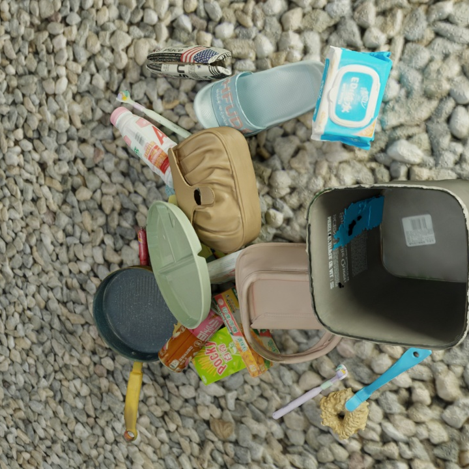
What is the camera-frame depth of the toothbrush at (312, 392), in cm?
105.5
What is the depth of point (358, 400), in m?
0.94
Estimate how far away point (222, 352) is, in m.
1.12
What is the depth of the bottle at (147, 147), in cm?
110.5
